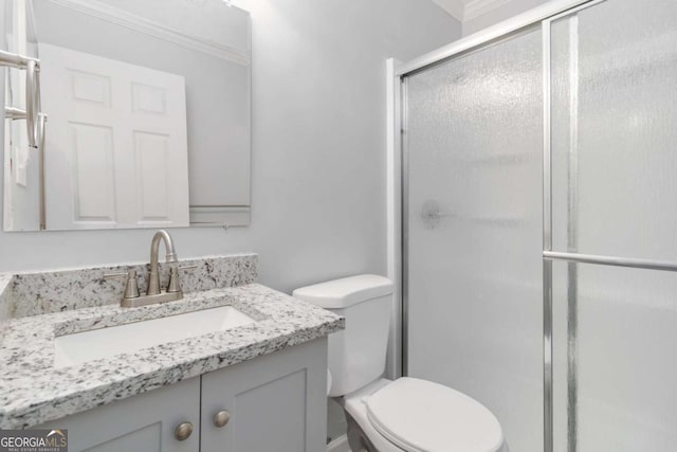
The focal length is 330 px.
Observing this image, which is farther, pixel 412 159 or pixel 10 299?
pixel 412 159

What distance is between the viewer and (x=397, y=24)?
1.75 meters

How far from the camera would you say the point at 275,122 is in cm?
130

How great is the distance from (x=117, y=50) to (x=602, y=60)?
1.53 meters

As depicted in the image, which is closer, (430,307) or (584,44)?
(584,44)

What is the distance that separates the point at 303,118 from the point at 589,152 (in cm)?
105

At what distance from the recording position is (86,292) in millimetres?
904

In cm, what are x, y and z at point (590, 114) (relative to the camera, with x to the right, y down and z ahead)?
(85, -38, 112)

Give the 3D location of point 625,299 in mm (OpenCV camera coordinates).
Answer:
(948, 241, 1099)

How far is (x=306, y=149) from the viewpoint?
1.39 meters

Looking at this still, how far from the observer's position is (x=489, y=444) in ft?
3.08

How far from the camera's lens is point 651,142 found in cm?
102

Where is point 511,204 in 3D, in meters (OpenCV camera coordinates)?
(0.70, -0.09, 1.35)

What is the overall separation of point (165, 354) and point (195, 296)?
42 centimetres

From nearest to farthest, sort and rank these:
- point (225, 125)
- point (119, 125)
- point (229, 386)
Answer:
point (229, 386), point (119, 125), point (225, 125)

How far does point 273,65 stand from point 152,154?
1.88ft

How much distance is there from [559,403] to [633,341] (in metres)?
0.35

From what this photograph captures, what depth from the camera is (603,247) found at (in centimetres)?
112

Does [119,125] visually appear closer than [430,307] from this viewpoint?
Yes

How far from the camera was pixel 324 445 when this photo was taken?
83 centimetres

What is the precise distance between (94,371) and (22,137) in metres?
0.70

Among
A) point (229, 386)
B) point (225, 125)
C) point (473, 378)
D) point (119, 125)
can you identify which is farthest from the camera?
point (473, 378)

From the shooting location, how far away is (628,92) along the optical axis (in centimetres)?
106
